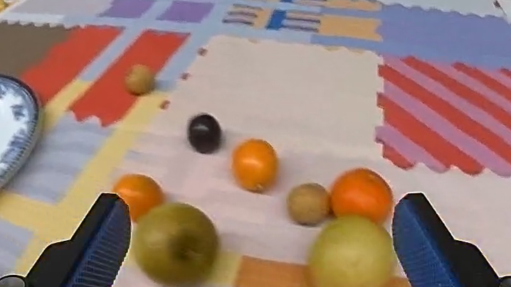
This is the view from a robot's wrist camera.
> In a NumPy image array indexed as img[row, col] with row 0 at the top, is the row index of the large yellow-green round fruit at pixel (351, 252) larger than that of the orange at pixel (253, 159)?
yes
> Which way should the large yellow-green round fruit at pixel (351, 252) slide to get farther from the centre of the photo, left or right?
right
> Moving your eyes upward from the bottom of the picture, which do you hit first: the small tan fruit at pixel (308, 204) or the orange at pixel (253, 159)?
the small tan fruit
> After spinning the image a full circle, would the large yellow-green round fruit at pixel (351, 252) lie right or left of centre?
right
